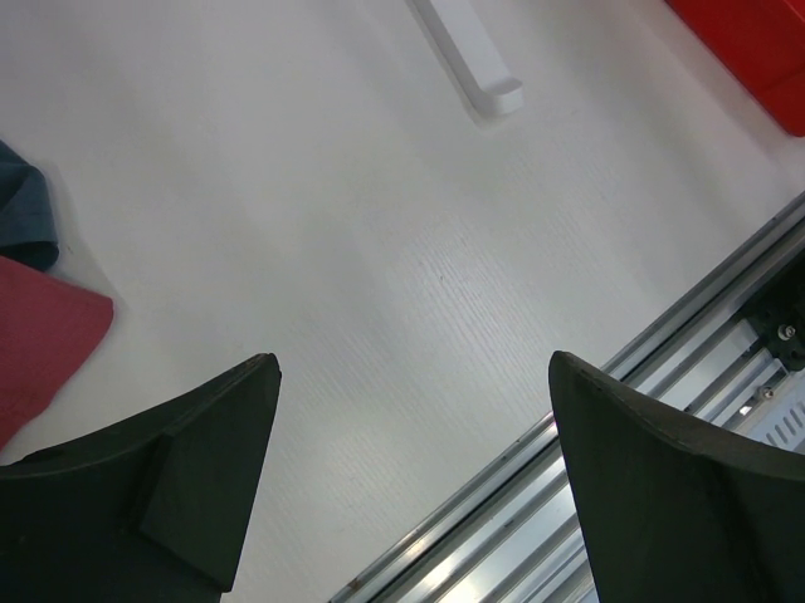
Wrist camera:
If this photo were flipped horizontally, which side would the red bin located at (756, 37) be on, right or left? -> left
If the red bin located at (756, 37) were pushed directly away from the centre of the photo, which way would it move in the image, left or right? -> right
